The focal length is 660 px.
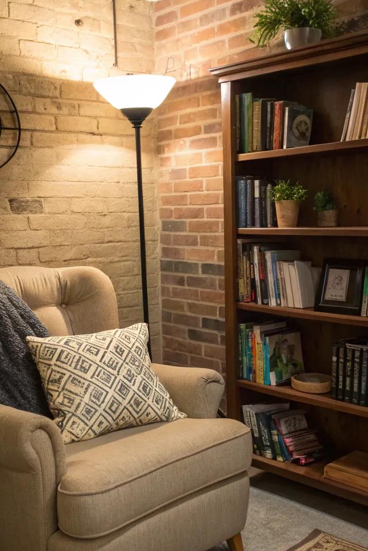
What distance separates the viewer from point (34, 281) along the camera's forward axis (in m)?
2.72

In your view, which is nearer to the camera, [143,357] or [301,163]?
[143,357]

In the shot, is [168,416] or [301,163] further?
[301,163]

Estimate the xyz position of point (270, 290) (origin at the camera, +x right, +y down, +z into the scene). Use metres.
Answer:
(0.37, 0.06, 2.84)

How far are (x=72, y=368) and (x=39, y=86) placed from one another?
5.00 ft

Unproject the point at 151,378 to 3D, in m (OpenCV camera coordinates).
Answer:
(-0.12, 0.38, 2.42)

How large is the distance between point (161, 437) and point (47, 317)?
812 mm

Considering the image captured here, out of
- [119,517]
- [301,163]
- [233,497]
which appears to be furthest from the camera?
[301,163]

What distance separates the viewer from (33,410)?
2316mm

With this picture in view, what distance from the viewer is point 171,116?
3564mm

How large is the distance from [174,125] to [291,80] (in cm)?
80

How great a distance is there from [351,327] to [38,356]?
4.32 ft

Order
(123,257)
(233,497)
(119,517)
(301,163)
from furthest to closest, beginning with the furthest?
(123,257) → (301,163) → (233,497) → (119,517)

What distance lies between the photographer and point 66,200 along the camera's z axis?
3.28 metres

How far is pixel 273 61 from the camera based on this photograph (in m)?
2.64

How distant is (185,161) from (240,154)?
26.4 inches

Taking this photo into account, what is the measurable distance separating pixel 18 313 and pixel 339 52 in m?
1.52

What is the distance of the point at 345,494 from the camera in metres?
2.53

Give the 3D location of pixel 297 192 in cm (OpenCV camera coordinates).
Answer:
(47, -34, 271)

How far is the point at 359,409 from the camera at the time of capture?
8.12ft

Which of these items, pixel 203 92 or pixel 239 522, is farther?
pixel 203 92

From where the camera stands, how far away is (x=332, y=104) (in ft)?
9.15

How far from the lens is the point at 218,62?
3.28 metres
